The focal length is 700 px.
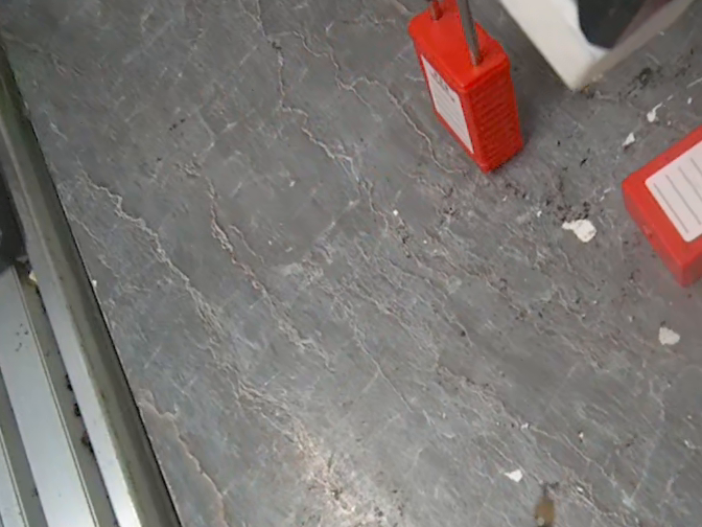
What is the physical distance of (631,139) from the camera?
0.863ft

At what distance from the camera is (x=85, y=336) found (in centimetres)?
35.5

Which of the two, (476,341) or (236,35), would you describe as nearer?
(476,341)

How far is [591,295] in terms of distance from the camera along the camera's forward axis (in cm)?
24.9

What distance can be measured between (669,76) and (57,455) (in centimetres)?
29.2

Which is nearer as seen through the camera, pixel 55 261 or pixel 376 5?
pixel 376 5

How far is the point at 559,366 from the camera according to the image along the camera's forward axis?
24.5cm

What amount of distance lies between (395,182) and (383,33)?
2.75 inches

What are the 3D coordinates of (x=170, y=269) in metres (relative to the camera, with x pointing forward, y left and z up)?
(0.341, 0.074, -0.005)

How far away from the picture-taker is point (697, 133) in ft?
0.763

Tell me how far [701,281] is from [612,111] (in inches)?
2.99

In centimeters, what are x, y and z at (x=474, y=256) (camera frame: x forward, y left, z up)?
(27.6, -4.9, 0.2)

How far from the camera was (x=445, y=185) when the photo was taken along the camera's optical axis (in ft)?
0.962

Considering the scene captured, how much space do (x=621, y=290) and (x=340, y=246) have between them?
0.388 ft

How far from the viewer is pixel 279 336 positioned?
30.4 cm

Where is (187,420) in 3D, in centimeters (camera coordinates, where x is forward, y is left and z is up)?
(31.0, 6.3, -6.2)

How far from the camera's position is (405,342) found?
277 mm

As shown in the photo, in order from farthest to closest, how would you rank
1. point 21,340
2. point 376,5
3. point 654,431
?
point 21,340 > point 376,5 > point 654,431

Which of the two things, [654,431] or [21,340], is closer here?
[654,431]

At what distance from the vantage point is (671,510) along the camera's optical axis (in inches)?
8.27

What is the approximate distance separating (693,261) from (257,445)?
0.586ft

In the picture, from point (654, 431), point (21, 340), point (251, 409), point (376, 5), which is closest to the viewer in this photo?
point (654, 431)
